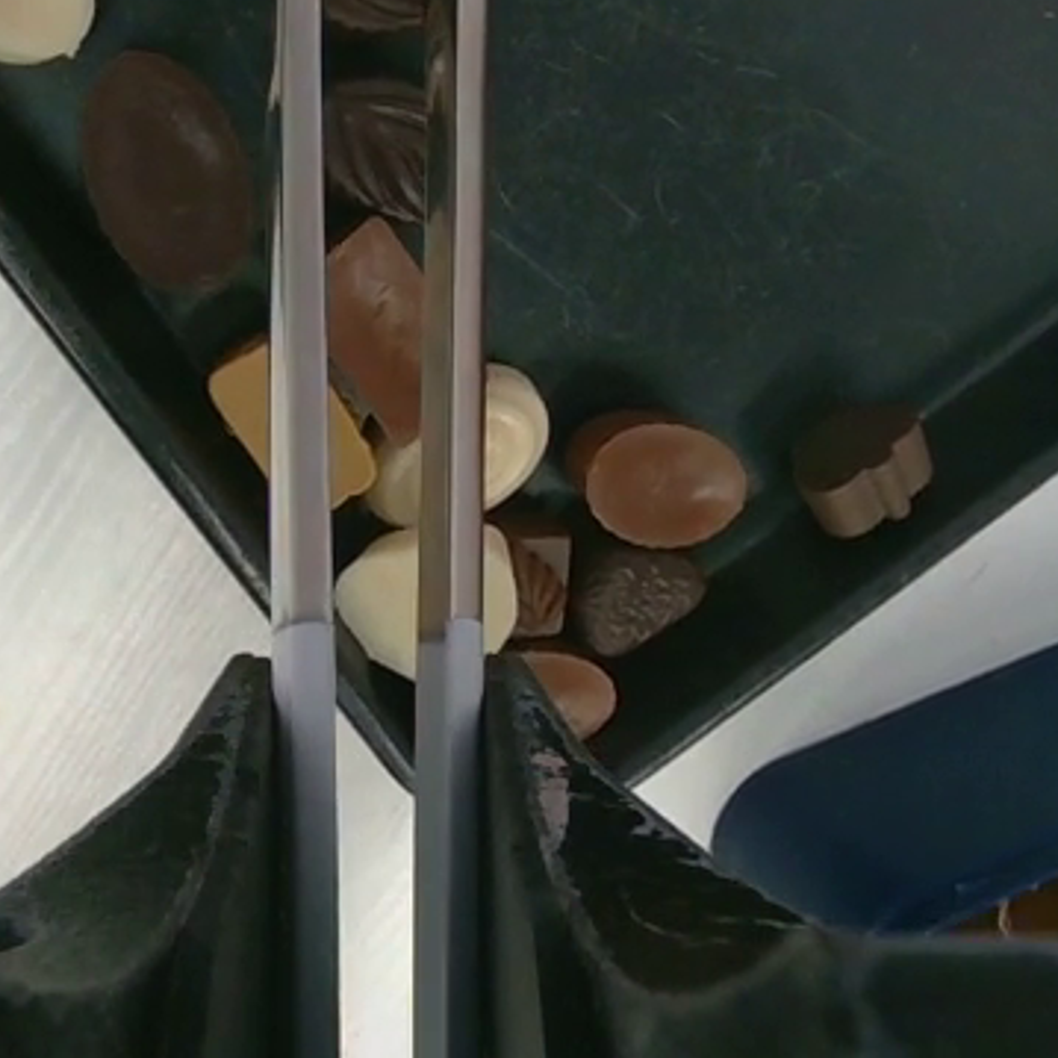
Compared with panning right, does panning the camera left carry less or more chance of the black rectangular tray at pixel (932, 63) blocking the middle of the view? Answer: less
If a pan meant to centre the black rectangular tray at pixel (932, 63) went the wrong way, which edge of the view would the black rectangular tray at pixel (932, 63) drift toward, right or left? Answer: right
